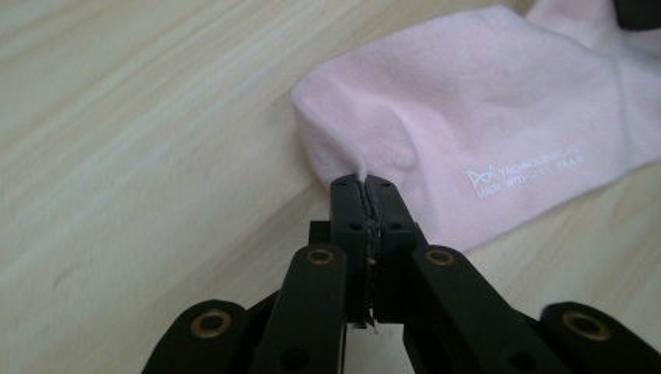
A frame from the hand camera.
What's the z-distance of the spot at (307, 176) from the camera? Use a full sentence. The camera is separated from the spot at (307, 176) by 11.7 centimeters.
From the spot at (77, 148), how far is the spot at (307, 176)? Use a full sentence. The distance separating the spot at (77, 148) and the spot at (307, 176) is roughly 7.6 centimeters.
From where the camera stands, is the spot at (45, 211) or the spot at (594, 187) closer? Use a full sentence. Between the spot at (594, 187) and the spot at (45, 211), the nearer to the camera turns out to be the spot at (45, 211).
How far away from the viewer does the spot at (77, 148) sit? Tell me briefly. The camera depth at the spot at (77, 148) is 10.9 centimeters.
